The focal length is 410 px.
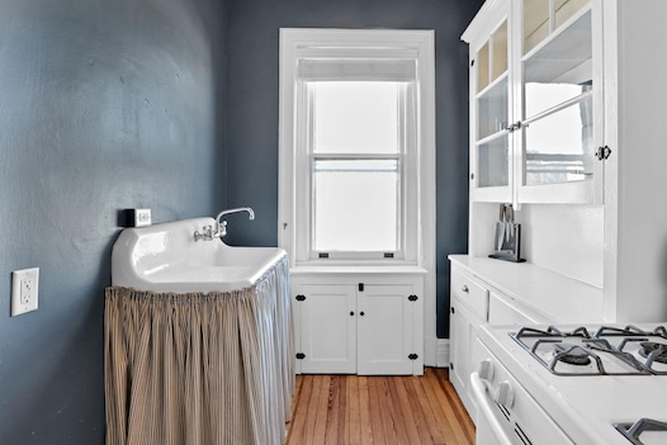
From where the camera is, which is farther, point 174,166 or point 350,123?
point 350,123

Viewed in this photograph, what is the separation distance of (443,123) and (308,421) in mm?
2096

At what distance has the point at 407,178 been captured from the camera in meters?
2.99

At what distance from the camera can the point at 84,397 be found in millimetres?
1438

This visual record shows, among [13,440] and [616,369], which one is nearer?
[616,369]

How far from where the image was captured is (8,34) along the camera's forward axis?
3.49 feet

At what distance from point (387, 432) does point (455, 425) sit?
37cm

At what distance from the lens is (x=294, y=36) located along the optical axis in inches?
115

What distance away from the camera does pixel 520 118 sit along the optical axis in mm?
1940

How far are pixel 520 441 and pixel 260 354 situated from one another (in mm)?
953

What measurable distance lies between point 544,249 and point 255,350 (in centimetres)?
167

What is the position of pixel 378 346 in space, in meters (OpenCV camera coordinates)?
(0.30, 0.82, 2.74)

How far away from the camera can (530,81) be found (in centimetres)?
187

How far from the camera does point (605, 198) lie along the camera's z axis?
4.20ft

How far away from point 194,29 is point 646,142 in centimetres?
223

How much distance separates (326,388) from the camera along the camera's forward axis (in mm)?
2602

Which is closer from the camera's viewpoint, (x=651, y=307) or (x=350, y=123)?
(x=651, y=307)

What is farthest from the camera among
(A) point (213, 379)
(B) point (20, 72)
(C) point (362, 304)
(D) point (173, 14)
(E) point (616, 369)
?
(C) point (362, 304)

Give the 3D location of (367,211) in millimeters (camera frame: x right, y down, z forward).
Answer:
(255, -87, 3040)

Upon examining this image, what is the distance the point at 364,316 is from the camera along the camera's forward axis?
8.97 feet

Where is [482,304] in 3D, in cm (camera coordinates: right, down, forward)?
(76, 42, 205)

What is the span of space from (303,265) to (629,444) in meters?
2.50

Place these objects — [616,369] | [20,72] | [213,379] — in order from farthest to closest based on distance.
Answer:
[213,379] > [20,72] > [616,369]
